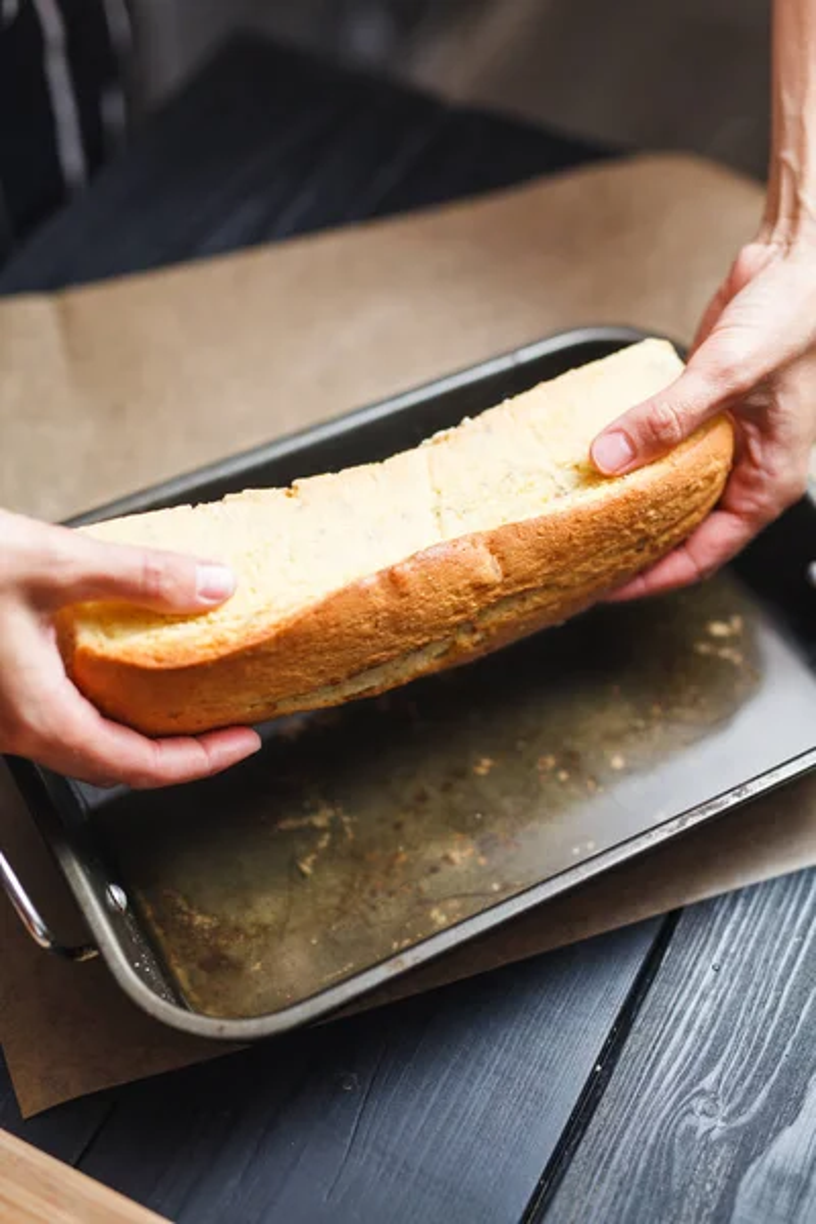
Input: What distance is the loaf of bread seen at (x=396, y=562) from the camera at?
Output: 68.0 centimeters
